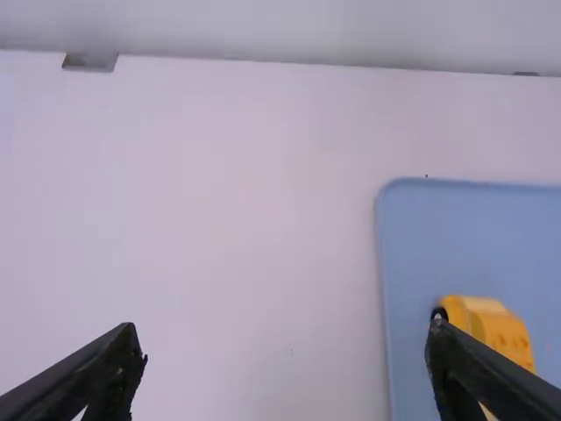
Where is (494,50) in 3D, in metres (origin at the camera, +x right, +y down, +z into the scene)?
(0.281, -0.217, 0.449)

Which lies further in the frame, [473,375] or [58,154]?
[58,154]

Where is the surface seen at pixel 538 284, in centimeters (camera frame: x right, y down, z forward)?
(24.9, 6.8, 33.0)

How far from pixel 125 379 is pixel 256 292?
23.8cm

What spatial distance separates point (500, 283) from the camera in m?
0.329

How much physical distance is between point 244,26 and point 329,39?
110mm

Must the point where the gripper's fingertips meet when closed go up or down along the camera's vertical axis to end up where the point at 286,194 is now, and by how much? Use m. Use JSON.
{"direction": "up", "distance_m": 0.056}

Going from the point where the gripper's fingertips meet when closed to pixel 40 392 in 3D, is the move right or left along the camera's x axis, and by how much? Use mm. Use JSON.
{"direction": "left", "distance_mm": 43}

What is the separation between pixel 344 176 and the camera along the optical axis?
37.6 cm

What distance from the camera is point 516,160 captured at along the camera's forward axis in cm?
39.5

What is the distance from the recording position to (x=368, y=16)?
0.412 meters

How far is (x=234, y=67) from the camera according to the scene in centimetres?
44.0

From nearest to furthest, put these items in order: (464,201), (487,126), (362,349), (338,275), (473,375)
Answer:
(473,375) < (362,349) < (338,275) < (464,201) < (487,126)

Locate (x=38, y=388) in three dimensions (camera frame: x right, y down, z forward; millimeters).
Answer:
(-43, 31, 61)

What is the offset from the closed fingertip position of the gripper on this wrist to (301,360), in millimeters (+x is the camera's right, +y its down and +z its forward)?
(17, 91, 202)

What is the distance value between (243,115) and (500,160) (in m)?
0.303

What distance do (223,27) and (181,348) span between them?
37.7cm

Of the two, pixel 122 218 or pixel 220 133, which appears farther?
pixel 220 133

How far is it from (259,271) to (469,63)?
1.333ft

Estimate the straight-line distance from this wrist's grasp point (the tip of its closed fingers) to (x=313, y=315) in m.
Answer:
0.227

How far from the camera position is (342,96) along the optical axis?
42.6 cm

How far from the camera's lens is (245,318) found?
30.9cm

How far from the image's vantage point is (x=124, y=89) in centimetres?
41.7

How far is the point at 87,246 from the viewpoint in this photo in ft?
1.085

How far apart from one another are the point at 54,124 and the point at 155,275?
0.739 ft

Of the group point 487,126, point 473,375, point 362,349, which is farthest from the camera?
point 487,126

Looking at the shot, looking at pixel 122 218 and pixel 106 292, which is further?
pixel 122 218
